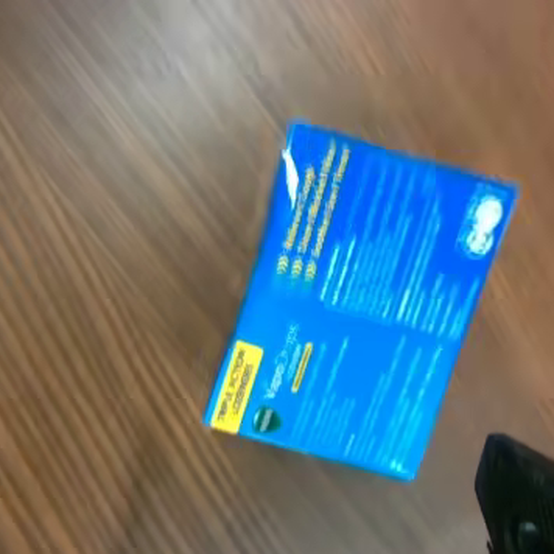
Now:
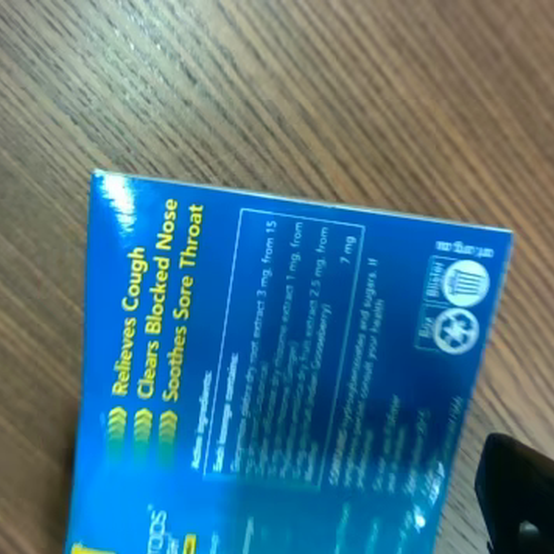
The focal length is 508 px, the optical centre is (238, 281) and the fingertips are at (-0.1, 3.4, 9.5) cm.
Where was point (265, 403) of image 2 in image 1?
[367, 266]
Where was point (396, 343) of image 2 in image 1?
[445, 242]
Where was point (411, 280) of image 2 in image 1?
[459, 207]
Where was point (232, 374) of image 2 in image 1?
[351, 246]
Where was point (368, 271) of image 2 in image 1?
[435, 199]
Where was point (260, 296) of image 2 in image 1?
[374, 203]
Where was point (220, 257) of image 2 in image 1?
[355, 179]
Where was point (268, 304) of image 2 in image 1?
[377, 208]
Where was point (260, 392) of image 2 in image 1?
[365, 259]
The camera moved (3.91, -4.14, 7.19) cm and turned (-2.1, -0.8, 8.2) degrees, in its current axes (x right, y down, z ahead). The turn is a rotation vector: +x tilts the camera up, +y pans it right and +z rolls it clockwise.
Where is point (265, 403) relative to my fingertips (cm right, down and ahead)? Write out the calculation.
Match in image 1: (367, 266)
Lens distortion: small
With the camera's turn undone = (367, 266) rotated by (2.1, 0.8, -8.2) degrees = (370, 228)
Disparity in y = 228 - 403 = -175 px
Pixels from centre = 228 - 281 = -53 px
Depth = (focal length * move down - pixels from centre * move ahead) / disparity = (508 * (-4.14) - (-53) * 7.19) / (-175) = (-2103.12 - (-381.07)) / (-175) = -1722.05 / (-175) = 9.8 cm
Right of the camera = (x - centre x) * depth / focal length = (265 - 238) * 9.8 / 508 = 0.5 cm
Down from the camera = (y - centre y) * depth / focal length = (403 - 281) * 9.8 / 508 = 2.4 cm
Offset = (right, down, depth) - fingertips = (0.5, 2.4, 9.8) - (-0.1, 3.4, 9.5) = (0.6, -1.0, 0.3) cm
Between the fingers? maybe
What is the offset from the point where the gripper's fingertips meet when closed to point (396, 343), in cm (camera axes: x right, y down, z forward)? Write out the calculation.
Match in image 1: (445, 242)
Lens distortion: small
With the camera's turn undone = (445, 242) rotated by (2.1, 0.8, -8.2) degrees = (445, 193)
Disparity in y = 193 - 343 = -150 px
Pixels from centre = 193 - 281 = -88 px
Depth = (focal length * move down - pixels from centre * move ahead) / disparity = (508 * (-4.14) - (-88) * 7.19) / (-150) = (-2103.12 - (-632.72)) / (-150) = -1470.4 / (-150) = 9.8 cm
Right of the camera = (x - centre x) * depth / focal length = (396 - 238) * 9.8 / 508 = 3.0 cm
Down from the camera = (y - centre y) * depth / focal length = (343 - 281) * 9.8 / 508 = 1.2 cm
Offset = (right, down, depth) - fingertips = (3.0, 1.2, 9.8) - (-0.1, 3.4, 9.5) = (3.1, -2.2, 0.3) cm
Between the fingers? no
